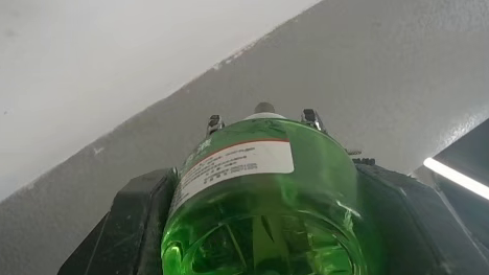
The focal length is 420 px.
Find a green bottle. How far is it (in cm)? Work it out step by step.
Location: (271, 250)
Edge pixels: (163, 267), (359, 202)
Span in pixels = sqrt((359 - 163)^2 + (267 - 202)^2) = 206 px
Physical span: about 3.8 cm
Distance = focal length * physical span / span in pixels = 420 * 3.8 / 206 = 7.7 cm
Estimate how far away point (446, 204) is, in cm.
7.0
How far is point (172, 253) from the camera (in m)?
0.076
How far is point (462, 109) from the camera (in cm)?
73.9
